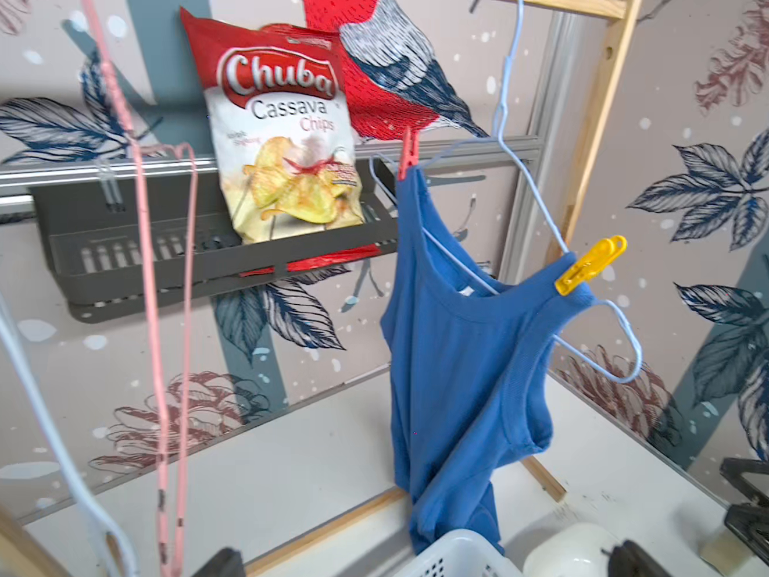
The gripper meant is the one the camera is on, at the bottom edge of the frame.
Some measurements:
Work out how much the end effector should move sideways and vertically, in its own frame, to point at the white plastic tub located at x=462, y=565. Right 53mm; down 353mm
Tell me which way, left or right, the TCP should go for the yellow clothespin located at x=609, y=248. Right
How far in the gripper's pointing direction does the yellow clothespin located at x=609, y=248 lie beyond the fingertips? 209mm
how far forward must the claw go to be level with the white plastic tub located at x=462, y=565 246mm
